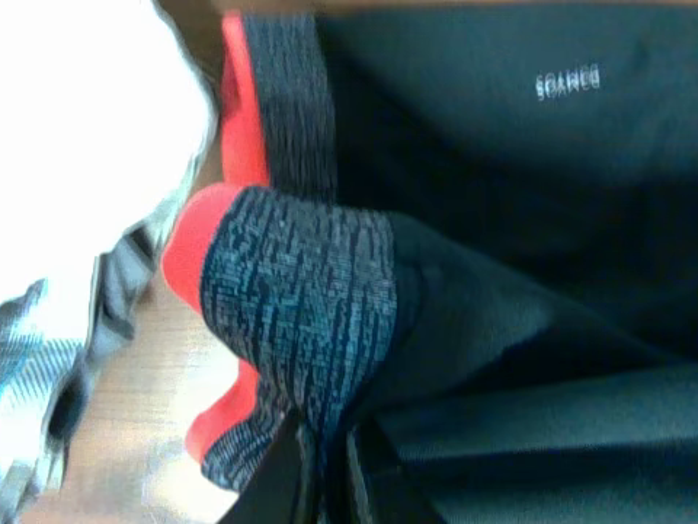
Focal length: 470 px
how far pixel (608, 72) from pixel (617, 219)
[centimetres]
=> Estimated: 7.9 centimetres.
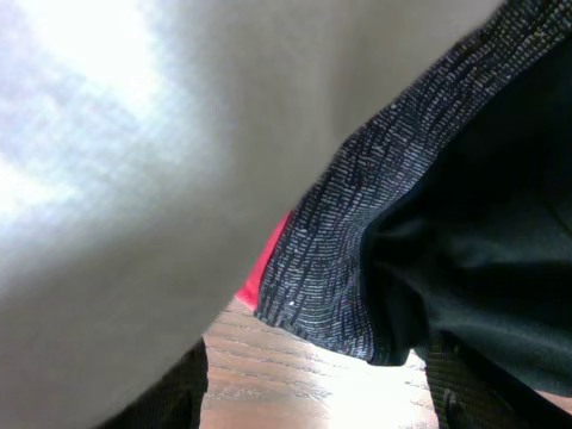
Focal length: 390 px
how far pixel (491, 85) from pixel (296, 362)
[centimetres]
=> Estimated: 12.2 centimetres.
